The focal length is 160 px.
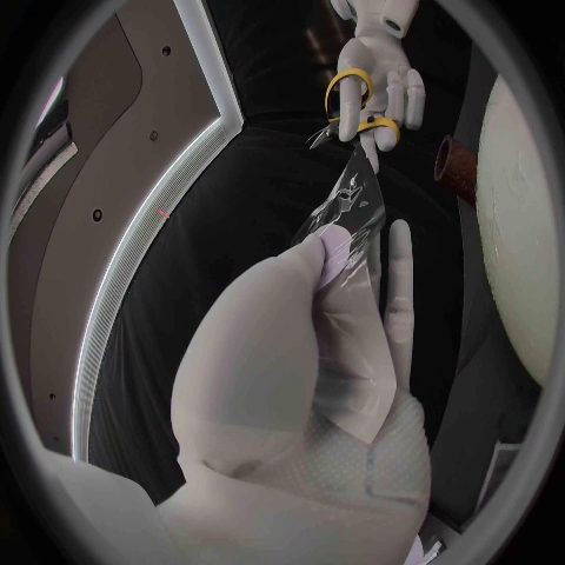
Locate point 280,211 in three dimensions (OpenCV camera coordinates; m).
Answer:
(-0.015, -0.266, 0.731)

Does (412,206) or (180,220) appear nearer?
(412,206)

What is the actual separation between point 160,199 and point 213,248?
27.72 inches

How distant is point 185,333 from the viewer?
0.619 m

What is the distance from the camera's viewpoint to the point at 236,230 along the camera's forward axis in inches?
29.80

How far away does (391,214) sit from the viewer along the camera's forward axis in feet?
1.886

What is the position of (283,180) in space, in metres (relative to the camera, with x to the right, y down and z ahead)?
(-0.004, -0.436, 0.801)

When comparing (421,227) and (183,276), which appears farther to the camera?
(183,276)

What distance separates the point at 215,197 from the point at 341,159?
77.0cm

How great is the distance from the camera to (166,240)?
2.920 feet

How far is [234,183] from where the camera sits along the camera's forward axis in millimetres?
904

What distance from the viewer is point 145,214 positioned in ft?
2.884

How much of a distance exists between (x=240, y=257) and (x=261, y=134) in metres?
0.899

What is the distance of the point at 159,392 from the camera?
21.20 inches

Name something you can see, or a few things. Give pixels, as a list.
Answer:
- rust-brown tube (452,165)

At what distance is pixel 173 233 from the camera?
892mm

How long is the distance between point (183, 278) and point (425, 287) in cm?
107.6
